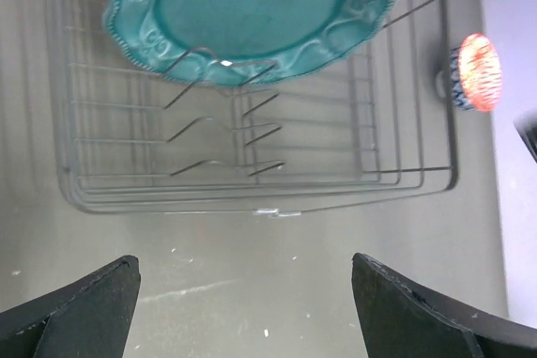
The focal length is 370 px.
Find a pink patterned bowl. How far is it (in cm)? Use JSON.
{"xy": [474, 70], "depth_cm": 56.9}
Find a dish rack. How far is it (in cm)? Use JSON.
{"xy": [254, 169], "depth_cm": 40.1}
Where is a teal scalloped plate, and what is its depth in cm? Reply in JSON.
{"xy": [237, 28], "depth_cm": 29.3}
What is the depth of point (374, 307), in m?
0.122
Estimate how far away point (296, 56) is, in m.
0.335
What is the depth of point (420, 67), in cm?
56.7
